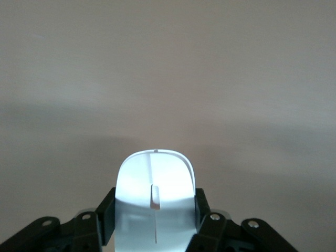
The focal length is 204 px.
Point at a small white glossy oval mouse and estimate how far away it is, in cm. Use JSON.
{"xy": [156, 202], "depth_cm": 13.1}
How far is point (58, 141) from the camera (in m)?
0.259
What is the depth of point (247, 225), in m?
0.106
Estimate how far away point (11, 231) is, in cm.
27.1
